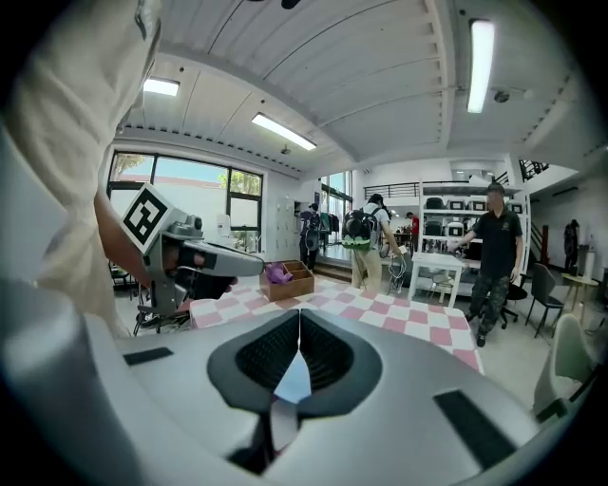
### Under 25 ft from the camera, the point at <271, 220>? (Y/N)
Y

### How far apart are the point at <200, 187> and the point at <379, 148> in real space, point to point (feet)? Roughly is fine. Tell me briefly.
Estimated: 13 ft.

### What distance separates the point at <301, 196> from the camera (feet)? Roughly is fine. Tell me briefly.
15 ft.

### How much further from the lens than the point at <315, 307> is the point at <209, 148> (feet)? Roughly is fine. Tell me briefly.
Depth difference is 6 ft.

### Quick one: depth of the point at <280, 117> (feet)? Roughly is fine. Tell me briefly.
The camera is 6 ft from the point at <280, 117>.

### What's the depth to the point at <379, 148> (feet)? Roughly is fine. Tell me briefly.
Roughly 9 ft from the viewpoint.

